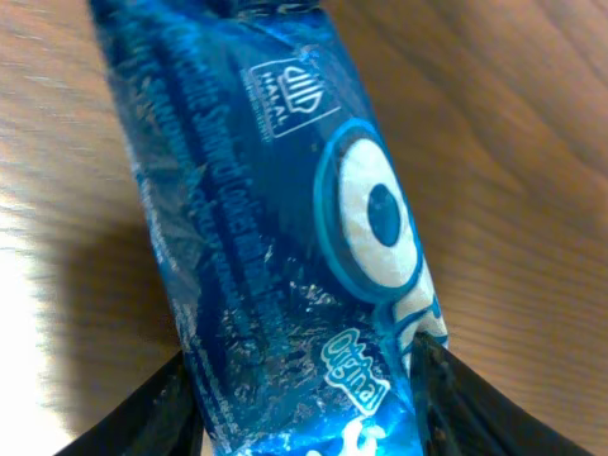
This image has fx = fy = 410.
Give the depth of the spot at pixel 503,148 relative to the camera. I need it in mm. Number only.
126
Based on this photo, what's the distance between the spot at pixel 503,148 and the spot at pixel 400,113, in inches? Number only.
1.6
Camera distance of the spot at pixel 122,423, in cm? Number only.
6.2
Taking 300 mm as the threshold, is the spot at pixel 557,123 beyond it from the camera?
No.
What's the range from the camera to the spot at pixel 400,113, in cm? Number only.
10.9
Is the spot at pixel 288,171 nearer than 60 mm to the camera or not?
No.
